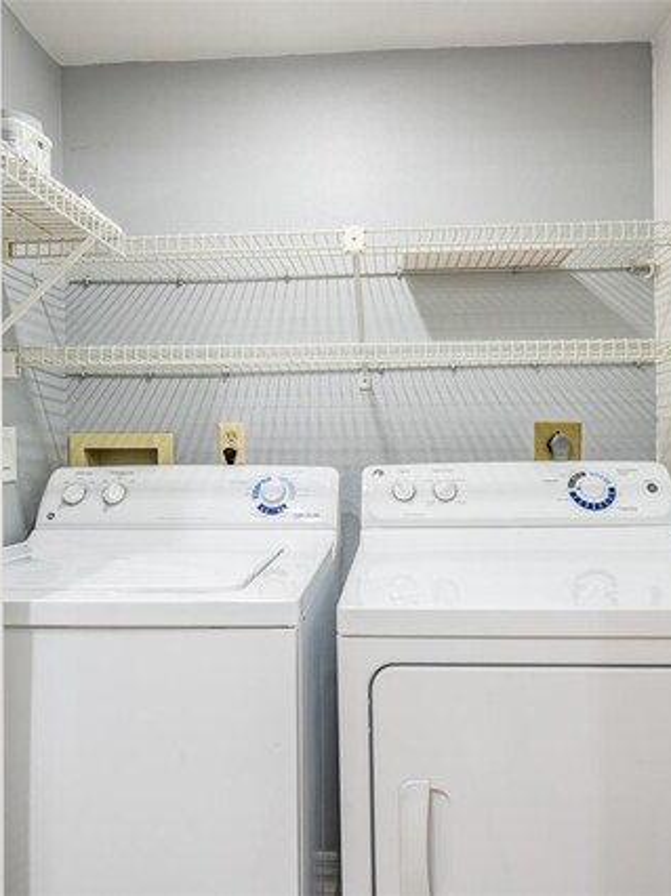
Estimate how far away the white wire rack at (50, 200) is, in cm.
156.7
